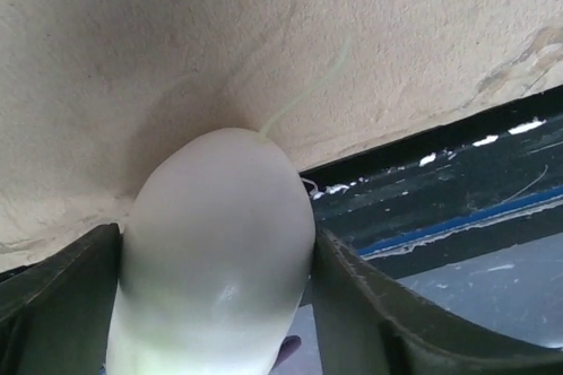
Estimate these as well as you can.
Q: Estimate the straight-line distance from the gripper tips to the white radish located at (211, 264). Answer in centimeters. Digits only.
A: 2.8
